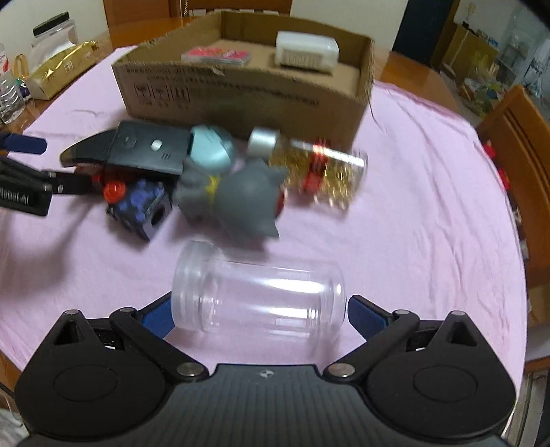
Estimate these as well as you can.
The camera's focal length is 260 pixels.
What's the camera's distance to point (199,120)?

22.6 centimetres

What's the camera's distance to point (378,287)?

17.8 centimetres

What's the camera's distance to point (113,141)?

16.4 centimetres

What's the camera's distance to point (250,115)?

20.4 centimetres

